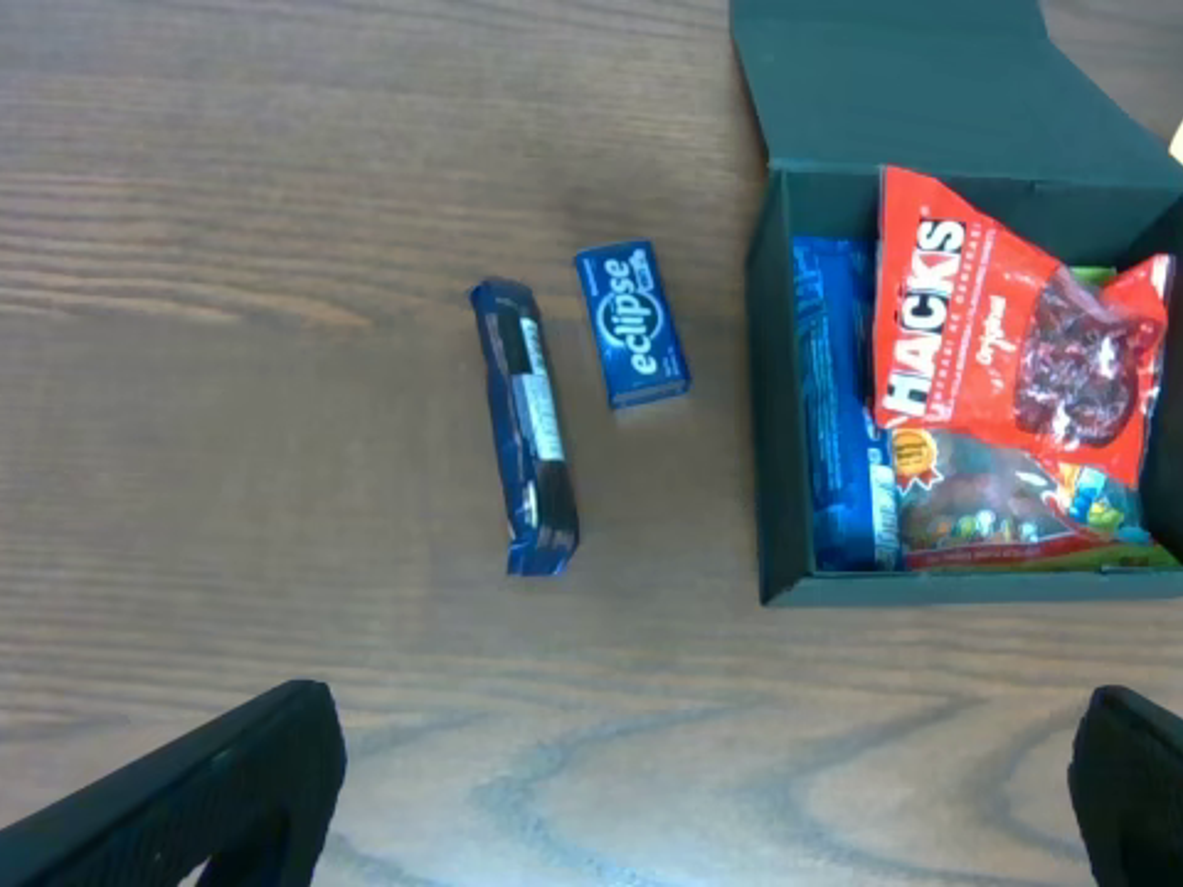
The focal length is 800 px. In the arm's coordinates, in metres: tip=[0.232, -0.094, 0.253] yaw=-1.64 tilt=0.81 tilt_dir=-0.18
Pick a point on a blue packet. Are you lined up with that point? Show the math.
Blue packet: at (528, 439)
Where the gripper would land if lowered vertically: (620, 729)
Error right in the picture: about -0.046 m
Error up in the picture: about 0.117 m
Picture right, in the arm's axes = (cos(yaw), sin(yaw)) = (cos(-1.64), sin(-1.64)) = (-0.069, -0.998)
Picture up, in the arm's axes = (-sin(yaw), cos(yaw)) = (0.998, -0.069)
Move = error right * picture right + error up * picture up = -0.046 * (-0.069, -0.998) + 0.117 * (0.998, -0.069) = (0.120, 0.038) m
Goal = tip + move = (0.232, -0.094) + (0.120, 0.038) = (0.352, -0.056) m
Length of the move = sqrt(0.120^2 + 0.038^2) = 0.126 m
Lined up (within 0.02 m)? 0.126 >= 0.02, so no
